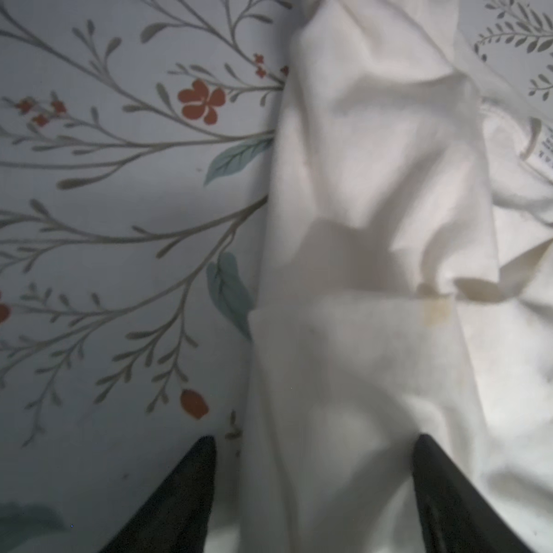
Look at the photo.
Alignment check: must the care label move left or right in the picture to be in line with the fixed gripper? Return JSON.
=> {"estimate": "left"}
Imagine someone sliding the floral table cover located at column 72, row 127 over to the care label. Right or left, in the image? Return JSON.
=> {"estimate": "right"}
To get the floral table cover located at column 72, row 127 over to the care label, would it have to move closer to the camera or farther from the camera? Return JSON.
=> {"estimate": "farther"}
